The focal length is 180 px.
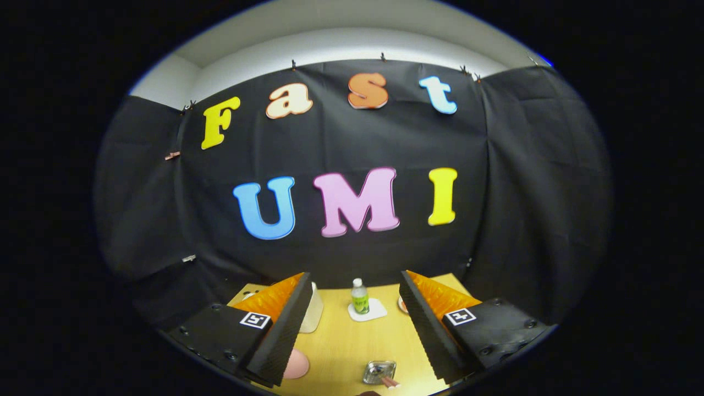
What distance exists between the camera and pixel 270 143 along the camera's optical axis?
722 mm

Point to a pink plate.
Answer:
[297, 364]

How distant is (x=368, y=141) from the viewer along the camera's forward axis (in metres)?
0.721

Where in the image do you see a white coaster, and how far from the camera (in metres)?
[368, 311], 0.598 metres

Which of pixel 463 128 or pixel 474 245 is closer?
pixel 463 128

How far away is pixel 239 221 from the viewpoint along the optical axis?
31.23 inches

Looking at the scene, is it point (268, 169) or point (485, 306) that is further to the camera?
point (268, 169)

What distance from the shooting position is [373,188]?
757mm

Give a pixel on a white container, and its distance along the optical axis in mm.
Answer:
(312,311), 548 mm

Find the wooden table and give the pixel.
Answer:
[341,341]

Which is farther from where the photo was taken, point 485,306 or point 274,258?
point 274,258

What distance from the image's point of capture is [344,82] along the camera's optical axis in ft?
2.174

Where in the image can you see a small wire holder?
(379,372)

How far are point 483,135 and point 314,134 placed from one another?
33.46 inches

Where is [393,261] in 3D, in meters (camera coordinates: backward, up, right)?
(-0.828, -0.313, 0.180)

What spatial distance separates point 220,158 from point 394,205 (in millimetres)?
935

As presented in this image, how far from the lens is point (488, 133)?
69.0 centimetres

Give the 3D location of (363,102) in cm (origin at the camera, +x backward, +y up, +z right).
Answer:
(-68.8, 53.6, 3.3)

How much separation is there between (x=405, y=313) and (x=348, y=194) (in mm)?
615

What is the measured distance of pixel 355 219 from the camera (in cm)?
78.2

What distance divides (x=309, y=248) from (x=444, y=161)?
78.4 centimetres

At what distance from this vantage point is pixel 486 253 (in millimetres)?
776
